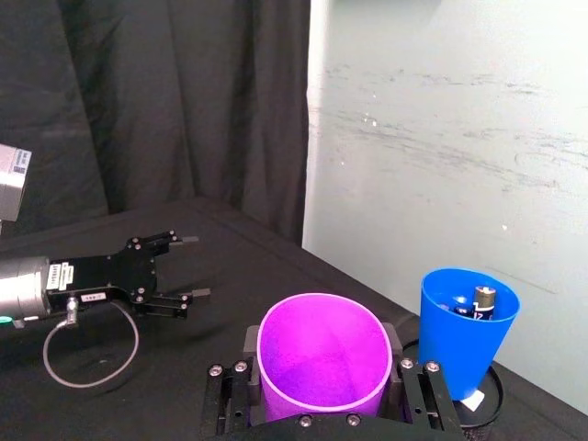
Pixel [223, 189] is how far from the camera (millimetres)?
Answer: 931 mm
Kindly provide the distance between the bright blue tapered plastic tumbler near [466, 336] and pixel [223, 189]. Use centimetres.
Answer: 77.4 cm
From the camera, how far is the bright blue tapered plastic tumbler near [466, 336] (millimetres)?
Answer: 229 mm
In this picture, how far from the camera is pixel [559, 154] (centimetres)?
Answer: 57.1 cm
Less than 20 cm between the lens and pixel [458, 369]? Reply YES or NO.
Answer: NO
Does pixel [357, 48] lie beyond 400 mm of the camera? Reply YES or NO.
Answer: YES
